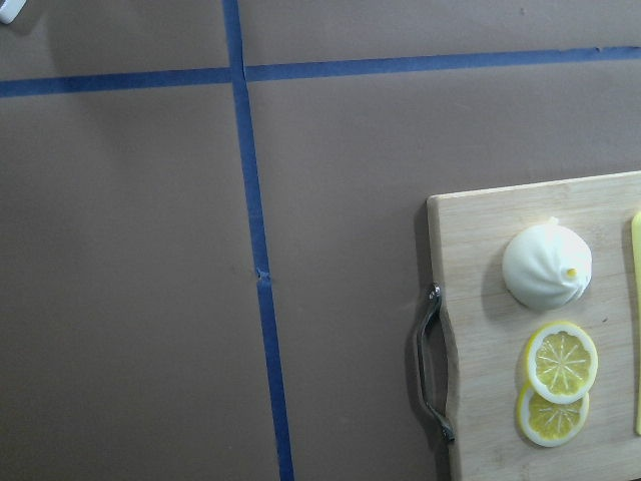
- 30 millimetres wide hole, the bun pass or not
Yes or no?
- no
